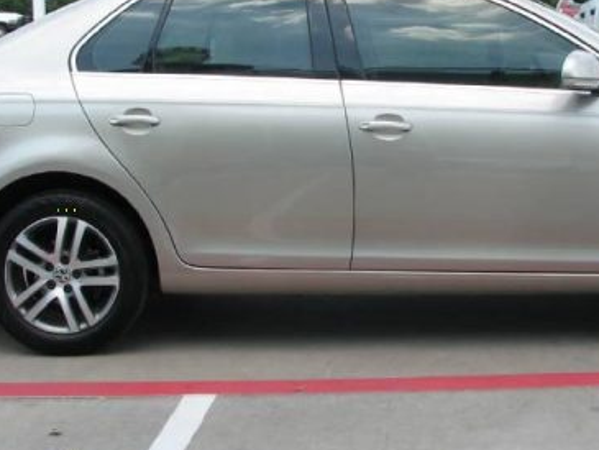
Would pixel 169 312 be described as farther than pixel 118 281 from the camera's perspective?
Yes

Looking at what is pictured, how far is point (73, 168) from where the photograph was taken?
17.3ft

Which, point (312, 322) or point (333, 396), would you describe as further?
point (312, 322)

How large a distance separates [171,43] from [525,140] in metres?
1.61

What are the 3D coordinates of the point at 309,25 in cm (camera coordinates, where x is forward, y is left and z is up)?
(538, -4, 88)

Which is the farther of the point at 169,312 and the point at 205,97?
the point at 169,312

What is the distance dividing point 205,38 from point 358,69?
2.29ft

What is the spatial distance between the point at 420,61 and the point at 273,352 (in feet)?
4.78

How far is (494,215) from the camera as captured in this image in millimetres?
5215

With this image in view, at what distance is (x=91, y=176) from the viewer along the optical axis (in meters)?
5.31

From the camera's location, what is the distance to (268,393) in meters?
5.00

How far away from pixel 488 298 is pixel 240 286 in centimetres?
159

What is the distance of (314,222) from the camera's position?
531 cm

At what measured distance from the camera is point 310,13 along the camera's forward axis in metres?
5.39

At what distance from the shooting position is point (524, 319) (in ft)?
19.7

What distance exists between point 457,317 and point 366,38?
1545 millimetres

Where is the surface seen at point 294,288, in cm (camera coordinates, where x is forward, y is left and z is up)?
(541, 2, -27)

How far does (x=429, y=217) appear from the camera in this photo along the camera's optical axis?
5238 mm

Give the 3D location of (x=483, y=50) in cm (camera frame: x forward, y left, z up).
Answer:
(529, -80, 76)

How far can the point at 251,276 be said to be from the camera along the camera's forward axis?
540 centimetres

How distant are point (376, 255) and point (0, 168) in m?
1.64
